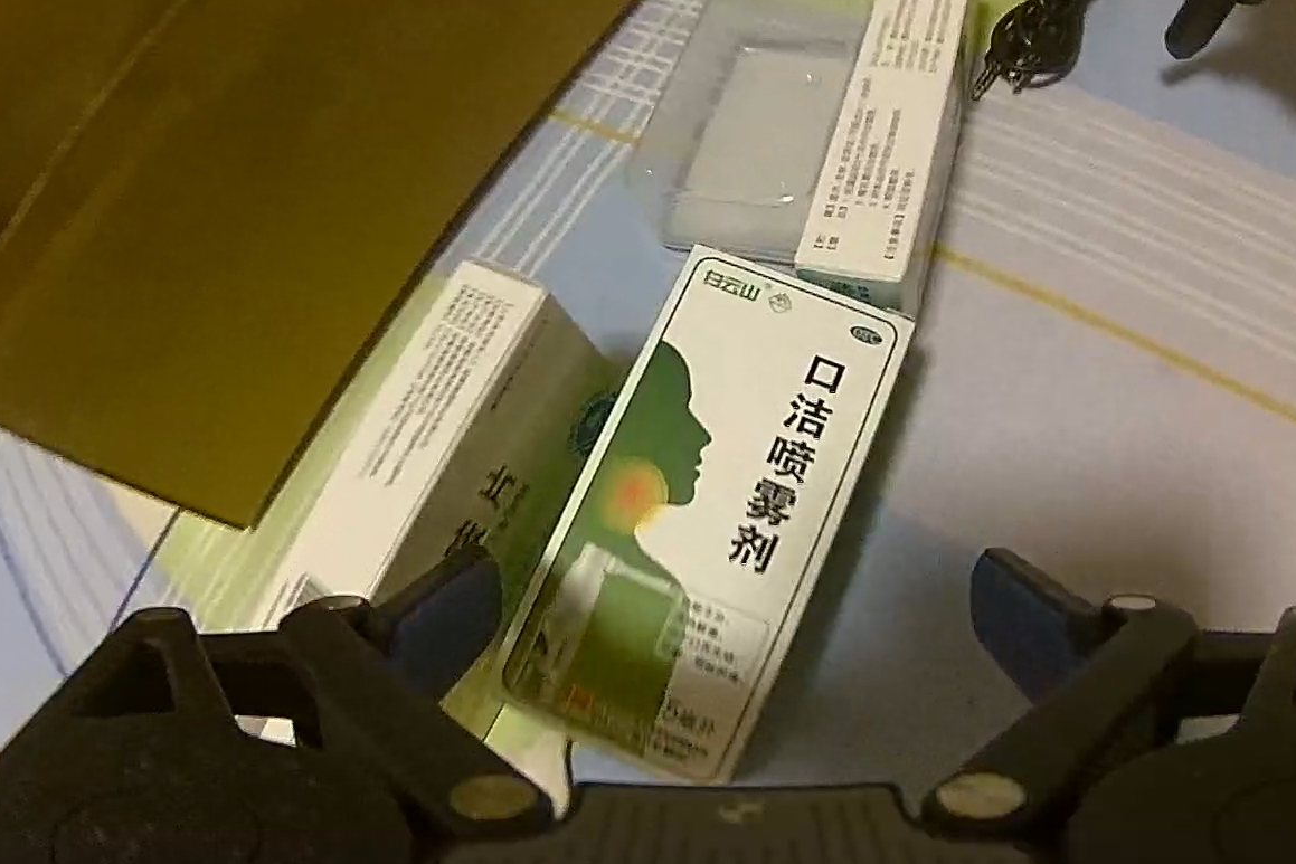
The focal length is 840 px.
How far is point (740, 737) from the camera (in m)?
0.156
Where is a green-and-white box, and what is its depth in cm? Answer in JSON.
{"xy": [667, 597], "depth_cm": 16.6}
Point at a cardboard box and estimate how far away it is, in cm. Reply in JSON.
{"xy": [878, 198], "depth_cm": 19.3}
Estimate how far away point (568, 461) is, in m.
0.188
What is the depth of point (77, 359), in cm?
15.9
